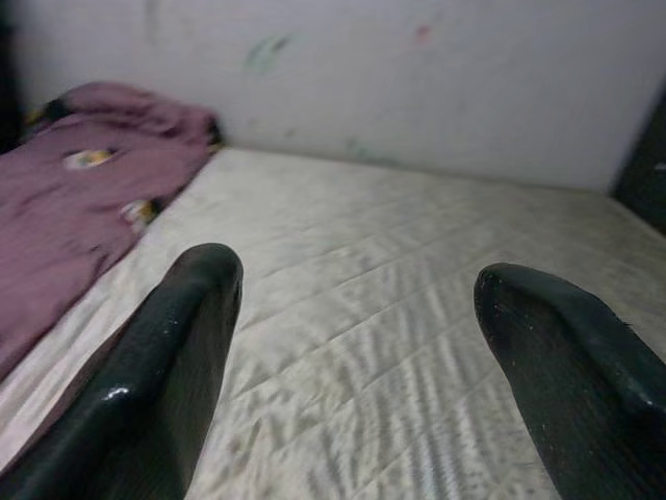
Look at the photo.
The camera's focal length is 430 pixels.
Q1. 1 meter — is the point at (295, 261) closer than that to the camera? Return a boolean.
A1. True

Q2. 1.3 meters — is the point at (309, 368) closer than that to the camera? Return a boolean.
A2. True

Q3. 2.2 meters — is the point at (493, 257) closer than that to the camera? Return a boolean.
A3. True

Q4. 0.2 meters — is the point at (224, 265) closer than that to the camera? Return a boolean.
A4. True

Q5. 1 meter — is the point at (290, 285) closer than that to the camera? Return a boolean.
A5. True

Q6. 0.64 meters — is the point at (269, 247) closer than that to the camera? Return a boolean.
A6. False

